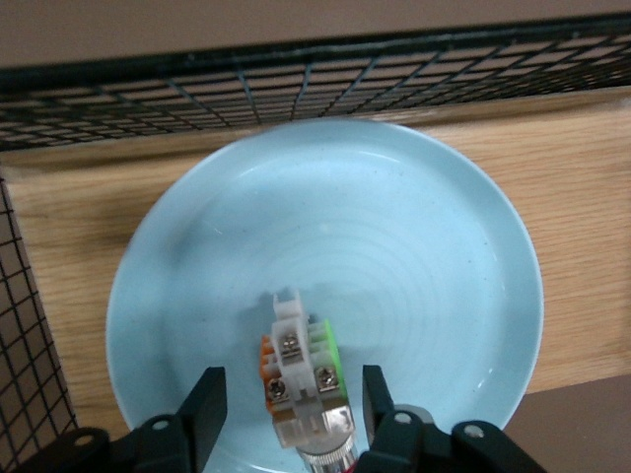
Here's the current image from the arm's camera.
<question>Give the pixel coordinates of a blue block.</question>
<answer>Not in view.</answer>
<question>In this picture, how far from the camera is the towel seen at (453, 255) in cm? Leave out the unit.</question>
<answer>Not in view.</answer>
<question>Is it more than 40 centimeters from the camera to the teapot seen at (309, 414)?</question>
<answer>Not in the image.</answer>
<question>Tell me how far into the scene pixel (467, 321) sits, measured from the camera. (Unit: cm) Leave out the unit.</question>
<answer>18.5</answer>
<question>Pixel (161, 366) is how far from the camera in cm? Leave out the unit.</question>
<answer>16.2</answer>
